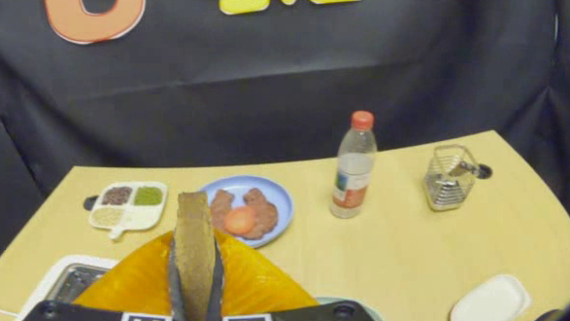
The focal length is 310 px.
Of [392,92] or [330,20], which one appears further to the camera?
[392,92]

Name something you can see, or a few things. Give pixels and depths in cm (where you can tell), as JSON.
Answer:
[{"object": "orange-yellow plate", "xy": [130, 286], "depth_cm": 9.4}, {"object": "toaster", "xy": [72, 282], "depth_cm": 28.1}, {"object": "bottle", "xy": [352, 165], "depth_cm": 49.4}, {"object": "white compartment tray", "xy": [128, 206], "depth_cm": 57.4}, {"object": "white dish", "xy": [488, 307]}, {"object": "wooden table", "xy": [405, 253], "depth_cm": 48.9}]

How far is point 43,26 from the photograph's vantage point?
540 millimetres

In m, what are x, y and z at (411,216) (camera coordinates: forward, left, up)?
(0.557, -0.246, -0.132)

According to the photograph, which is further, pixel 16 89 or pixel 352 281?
pixel 16 89

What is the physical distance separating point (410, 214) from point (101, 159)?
2.650ft

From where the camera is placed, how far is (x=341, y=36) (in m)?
0.673

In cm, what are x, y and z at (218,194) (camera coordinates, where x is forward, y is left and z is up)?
(61.2, 12.7, -7.8)

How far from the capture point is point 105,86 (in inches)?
26.16

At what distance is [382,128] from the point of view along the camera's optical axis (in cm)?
83.8

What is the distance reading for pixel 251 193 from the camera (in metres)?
0.612

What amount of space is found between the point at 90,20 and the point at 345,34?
0.617m

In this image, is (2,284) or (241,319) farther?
(2,284)

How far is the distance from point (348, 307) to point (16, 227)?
3.471 ft

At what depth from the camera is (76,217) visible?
54.8 centimetres

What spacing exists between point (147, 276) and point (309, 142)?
743mm

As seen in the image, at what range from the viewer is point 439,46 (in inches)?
27.92

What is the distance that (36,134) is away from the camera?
705 mm
